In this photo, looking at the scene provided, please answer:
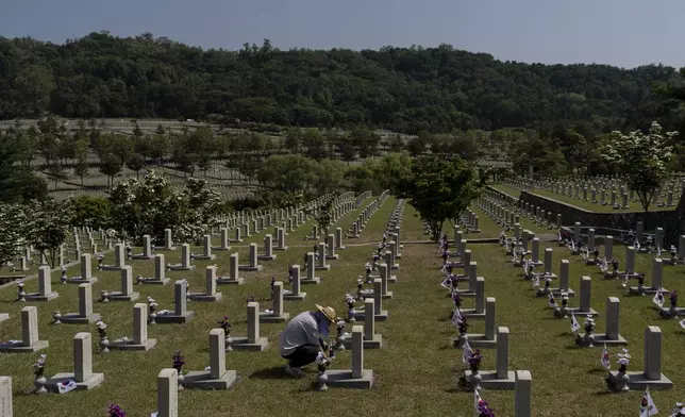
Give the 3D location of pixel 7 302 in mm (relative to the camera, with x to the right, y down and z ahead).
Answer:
(-8326, 2343, 16391)

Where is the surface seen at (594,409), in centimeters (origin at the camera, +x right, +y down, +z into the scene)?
(345, 275, 903)

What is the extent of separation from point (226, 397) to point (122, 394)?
62.4 inches

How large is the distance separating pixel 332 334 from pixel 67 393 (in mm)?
5014

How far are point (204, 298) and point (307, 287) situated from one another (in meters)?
3.17

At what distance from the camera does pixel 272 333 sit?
13.6m

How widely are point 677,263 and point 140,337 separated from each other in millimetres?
15644

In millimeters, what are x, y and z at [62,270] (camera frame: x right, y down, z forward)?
(-8246, 1831, 19375)

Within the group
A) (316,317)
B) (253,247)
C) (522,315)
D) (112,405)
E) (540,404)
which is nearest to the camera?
(112,405)

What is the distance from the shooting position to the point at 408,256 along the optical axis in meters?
24.1

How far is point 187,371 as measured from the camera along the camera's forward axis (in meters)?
10.7

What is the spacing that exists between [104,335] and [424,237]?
21814mm

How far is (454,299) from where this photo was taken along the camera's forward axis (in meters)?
13.7

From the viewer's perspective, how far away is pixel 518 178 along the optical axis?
73.5 meters

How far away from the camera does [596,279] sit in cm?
1855

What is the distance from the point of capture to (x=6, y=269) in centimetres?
2797

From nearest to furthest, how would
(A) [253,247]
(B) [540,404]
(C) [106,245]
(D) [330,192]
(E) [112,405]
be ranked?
1. (E) [112,405]
2. (B) [540,404]
3. (A) [253,247]
4. (C) [106,245]
5. (D) [330,192]

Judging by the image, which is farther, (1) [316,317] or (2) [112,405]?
(1) [316,317]

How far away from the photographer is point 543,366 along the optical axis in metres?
10.9

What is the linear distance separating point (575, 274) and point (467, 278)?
3539 millimetres

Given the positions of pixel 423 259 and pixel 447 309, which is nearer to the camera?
pixel 447 309

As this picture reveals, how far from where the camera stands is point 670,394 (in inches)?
374

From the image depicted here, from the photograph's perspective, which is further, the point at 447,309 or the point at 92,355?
the point at 447,309
